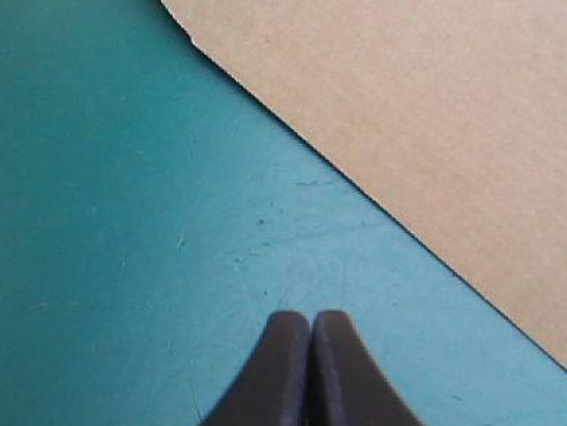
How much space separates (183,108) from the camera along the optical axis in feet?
0.826

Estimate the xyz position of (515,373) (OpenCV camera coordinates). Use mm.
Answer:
(71, 49, 221)

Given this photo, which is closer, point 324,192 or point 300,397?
point 300,397

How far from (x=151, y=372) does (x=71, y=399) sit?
26 mm

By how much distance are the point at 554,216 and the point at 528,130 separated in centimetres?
3.1

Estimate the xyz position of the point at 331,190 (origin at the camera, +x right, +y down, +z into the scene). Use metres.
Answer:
(0.016, -0.008, 0.240)

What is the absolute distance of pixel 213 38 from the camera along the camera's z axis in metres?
0.257

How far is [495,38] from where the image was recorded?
249 millimetres

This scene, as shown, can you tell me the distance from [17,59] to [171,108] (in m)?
0.061

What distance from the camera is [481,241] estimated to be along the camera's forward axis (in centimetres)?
23.0

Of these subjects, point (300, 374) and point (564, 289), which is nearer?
point (300, 374)

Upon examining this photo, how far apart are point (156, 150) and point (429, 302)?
0.348 feet

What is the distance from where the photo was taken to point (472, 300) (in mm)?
227

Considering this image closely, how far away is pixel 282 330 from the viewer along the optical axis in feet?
0.359

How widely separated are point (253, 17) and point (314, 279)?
0.099 metres

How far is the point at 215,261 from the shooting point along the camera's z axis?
0.236 m

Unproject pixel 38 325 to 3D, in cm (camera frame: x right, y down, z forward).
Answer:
(-7.9, 3.6, 23.5)

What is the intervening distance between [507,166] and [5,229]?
0.170m

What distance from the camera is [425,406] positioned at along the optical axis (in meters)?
0.220

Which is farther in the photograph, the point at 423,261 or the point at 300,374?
the point at 423,261

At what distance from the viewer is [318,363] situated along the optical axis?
100 millimetres
